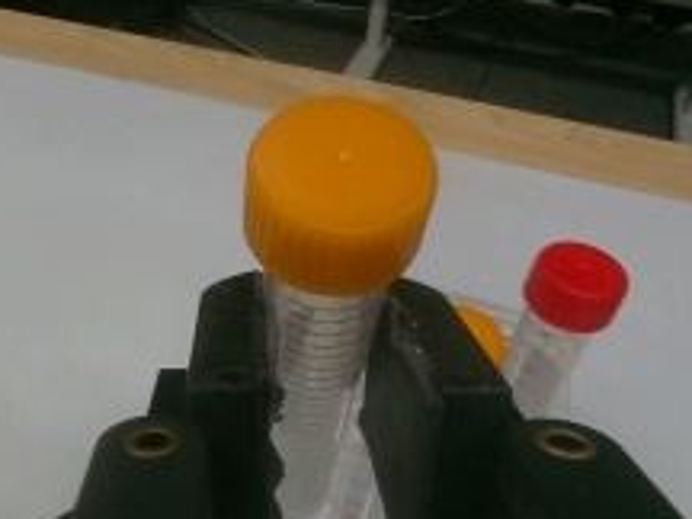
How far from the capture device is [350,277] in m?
0.064

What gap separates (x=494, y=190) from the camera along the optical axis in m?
0.398

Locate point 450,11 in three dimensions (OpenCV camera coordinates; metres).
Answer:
(0.272, -0.667, 1.968)

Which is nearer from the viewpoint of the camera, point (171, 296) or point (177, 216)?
point (171, 296)

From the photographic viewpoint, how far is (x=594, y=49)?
1930 mm

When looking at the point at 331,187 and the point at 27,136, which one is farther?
the point at 27,136

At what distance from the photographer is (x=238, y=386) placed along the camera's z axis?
0.073m

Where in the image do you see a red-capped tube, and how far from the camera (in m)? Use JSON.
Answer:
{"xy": [578, 286], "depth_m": 0.160}

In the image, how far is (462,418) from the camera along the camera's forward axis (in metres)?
0.076

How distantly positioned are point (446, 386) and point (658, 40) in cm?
217.0

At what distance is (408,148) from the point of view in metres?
0.064

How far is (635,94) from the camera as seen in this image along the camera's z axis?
70.08 inches

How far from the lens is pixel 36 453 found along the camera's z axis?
245mm

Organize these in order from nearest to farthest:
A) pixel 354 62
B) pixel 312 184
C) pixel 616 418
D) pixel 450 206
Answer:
1. pixel 312 184
2. pixel 616 418
3. pixel 450 206
4. pixel 354 62

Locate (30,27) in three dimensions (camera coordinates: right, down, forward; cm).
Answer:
(-24.7, -18.3, 52.6)

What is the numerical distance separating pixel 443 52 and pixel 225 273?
163.4 cm

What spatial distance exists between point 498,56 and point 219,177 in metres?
1.614

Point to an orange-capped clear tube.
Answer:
(341, 216)

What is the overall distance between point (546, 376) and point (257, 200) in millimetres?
134
